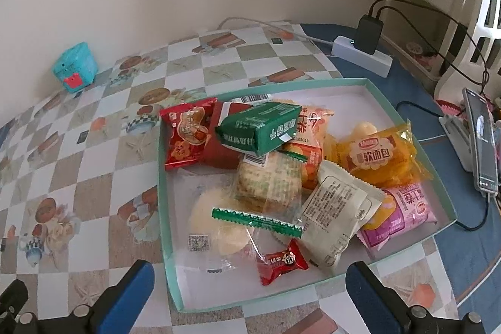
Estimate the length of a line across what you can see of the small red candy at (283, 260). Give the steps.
Actual span ≈ 4.1 cm
Endpoints: (257, 271), (301, 253)
Span in pixels = sqrt((301 - 257)^2 + (271 - 253)^2) = 48 px
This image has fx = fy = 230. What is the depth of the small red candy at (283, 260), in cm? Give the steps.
Distance = focal length * actual span / span in pixels = 230 * 4.1 / 48 = 19.6 cm
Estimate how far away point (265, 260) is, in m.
0.183
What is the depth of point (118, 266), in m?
0.202
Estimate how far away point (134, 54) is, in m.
0.399
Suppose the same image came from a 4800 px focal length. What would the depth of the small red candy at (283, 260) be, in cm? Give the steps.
Distance = focal length * actual span / span in pixels = 4800 * 4.1 / 48 = 410.0 cm
